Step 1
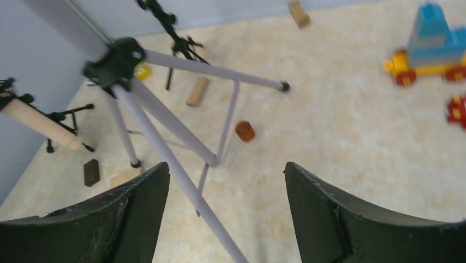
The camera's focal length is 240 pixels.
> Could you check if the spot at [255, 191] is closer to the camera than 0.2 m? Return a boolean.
false
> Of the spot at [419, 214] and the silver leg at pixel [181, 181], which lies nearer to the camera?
silver leg at pixel [181, 181]
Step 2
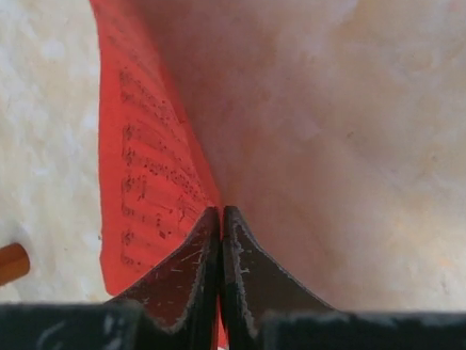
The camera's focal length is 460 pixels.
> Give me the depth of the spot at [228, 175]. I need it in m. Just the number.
0.248
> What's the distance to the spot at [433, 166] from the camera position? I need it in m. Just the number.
0.190
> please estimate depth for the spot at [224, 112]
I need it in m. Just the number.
0.240
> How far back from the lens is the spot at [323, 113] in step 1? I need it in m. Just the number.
0.413
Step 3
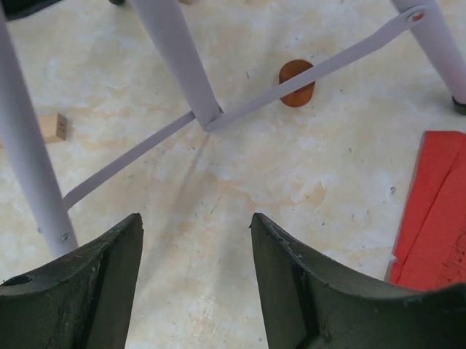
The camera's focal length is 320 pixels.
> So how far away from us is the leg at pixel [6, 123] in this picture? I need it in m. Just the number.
0.095
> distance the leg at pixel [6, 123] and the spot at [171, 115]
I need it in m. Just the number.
0.205
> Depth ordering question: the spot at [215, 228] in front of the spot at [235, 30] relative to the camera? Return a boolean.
true
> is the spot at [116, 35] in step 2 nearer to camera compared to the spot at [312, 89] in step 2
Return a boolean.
false
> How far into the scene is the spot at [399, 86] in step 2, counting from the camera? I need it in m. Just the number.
0.189
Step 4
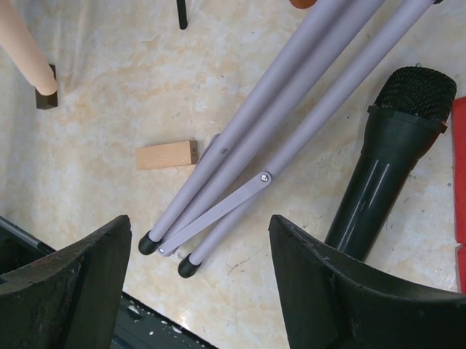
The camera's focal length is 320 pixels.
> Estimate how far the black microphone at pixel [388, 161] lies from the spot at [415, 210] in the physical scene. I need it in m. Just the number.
0.060
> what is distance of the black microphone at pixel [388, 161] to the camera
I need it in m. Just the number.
0.220
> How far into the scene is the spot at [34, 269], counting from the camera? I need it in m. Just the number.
0.080
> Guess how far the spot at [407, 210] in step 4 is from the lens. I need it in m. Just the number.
0.253
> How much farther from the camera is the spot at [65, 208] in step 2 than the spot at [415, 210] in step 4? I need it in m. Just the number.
0.087
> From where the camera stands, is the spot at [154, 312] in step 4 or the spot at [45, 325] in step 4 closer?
spot at [45, 325] in step 4
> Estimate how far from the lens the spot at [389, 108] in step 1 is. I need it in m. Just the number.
0.375
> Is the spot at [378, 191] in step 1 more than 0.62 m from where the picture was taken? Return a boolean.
false
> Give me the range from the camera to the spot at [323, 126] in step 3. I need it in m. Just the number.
0.274
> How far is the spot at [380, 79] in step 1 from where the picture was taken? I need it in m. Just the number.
0.406
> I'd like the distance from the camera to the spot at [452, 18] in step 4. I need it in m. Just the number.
0.237
